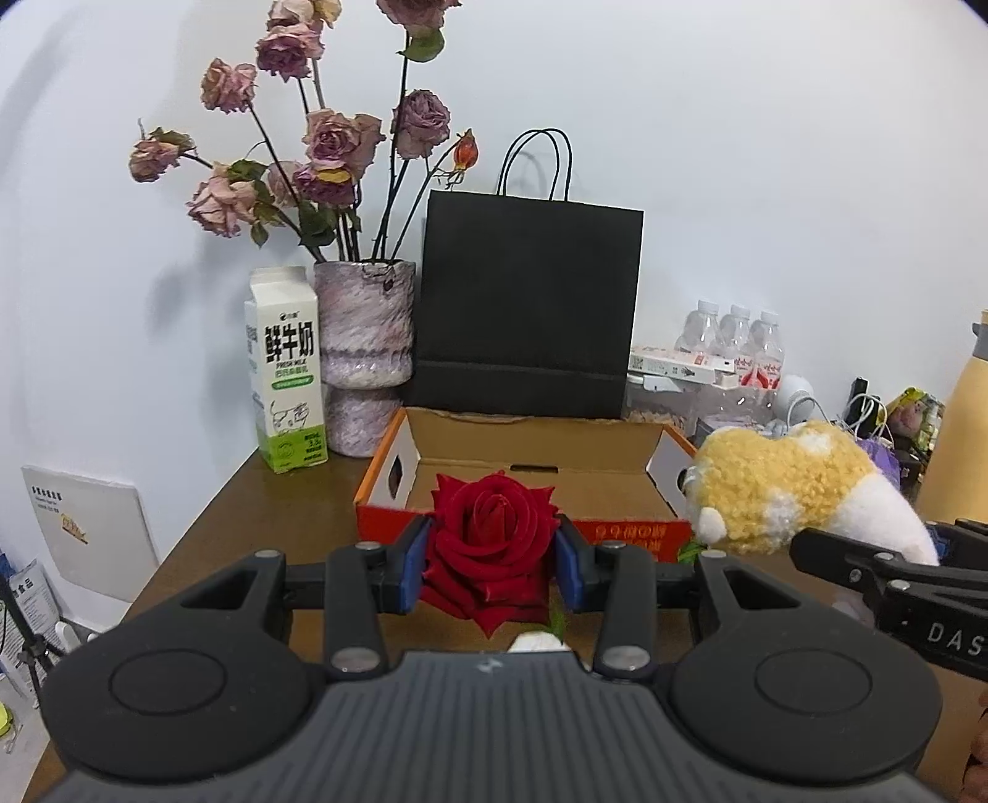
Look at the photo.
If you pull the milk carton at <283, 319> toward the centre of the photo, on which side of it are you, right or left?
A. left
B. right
B. right
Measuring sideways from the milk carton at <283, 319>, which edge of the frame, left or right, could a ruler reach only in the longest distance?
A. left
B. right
B. right
